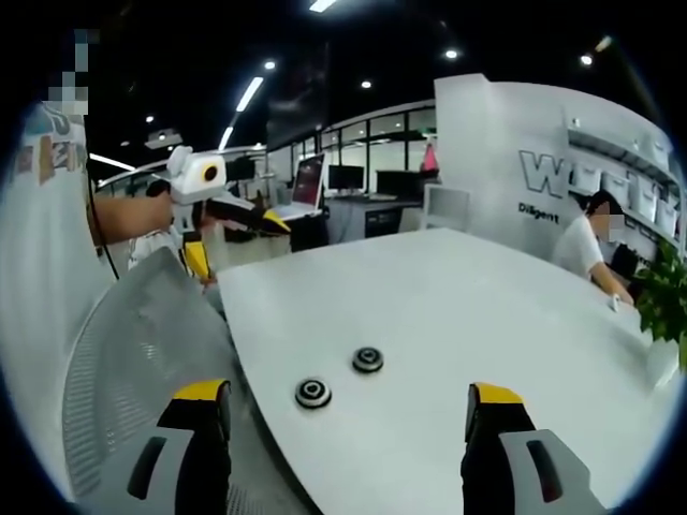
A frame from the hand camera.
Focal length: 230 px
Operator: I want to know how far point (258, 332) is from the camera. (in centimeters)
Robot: 36.4 centimeters
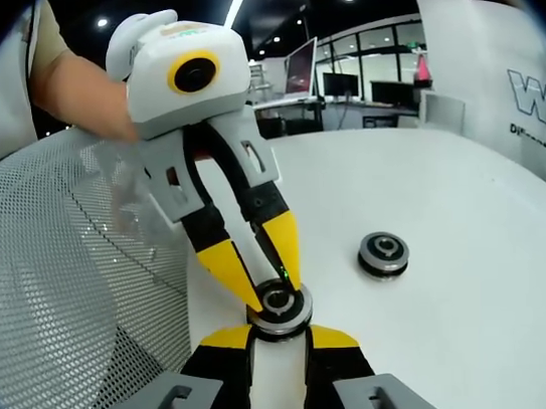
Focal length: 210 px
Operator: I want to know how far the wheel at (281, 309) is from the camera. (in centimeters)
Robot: 11.3 centimeters
